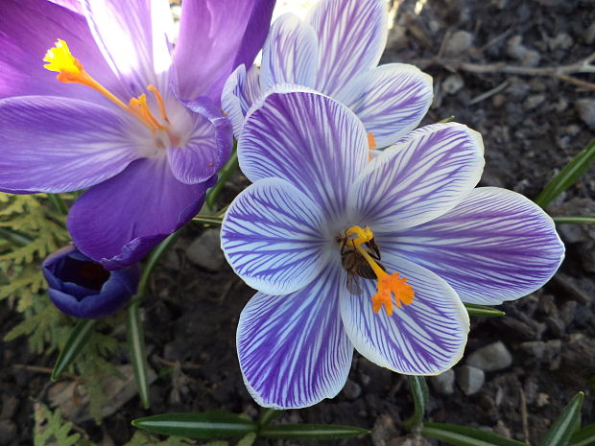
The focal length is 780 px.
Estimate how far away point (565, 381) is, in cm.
22.6
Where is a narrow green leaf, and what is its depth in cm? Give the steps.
Pixel: (198, 425)
Opposite edges: (132, 423), (257, 426)
Apparent span = sqrt((257 - 132)^2 + (426 - 423)^2) = 125 px
Real span: about 3.1 cm
Depth = focal length * real span / apparent span = 780 * 3.1 / 125 = 19.3 cm
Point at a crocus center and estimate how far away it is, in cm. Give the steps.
Pixel: (133, 105)
Opposite edges: (46, 53), (178, 138)
Apparent span = sqrt((178 - 46)^2 + (138 - 53)^2) = 157 px
Real span: about 3.6 cm
Depth = focal length * real span / apparent span = 780 * 3.6 / 157 = 17.9 cm
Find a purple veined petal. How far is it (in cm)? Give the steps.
Pixel: (487, 246)
Opposite edges: (379, 237), (563, 248)
Apparent span = sqrt((563 - 379)^2 + (248 - 237)^2) = 184 px
Real span: about 3.8 cm
Depth = focal length * real span / apparent span = 780 * 3.8 / 184 = 16.1 cm
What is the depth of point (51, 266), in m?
0.195
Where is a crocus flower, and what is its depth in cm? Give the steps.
Pixel: (366, 248)
Opposite edges: (230, 263), (553, 225)
Apparent span = sqrt((553 - 230)^2 + (263 - 225)^2) = 325 px
Real span: about 6.7 cm
Depth = focal length * real span / apparent span = 780 * 6.7 / 325 = 16.1 cm
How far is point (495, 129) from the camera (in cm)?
27.4
